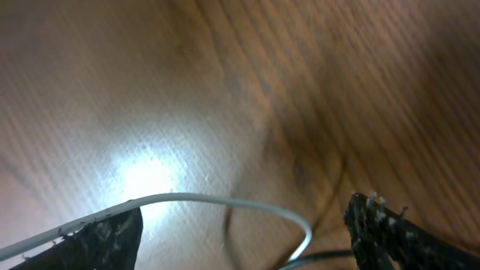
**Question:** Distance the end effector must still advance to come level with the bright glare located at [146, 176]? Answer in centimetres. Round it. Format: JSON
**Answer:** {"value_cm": 9}

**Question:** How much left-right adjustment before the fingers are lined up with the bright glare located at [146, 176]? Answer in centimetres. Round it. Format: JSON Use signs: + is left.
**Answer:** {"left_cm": 7}

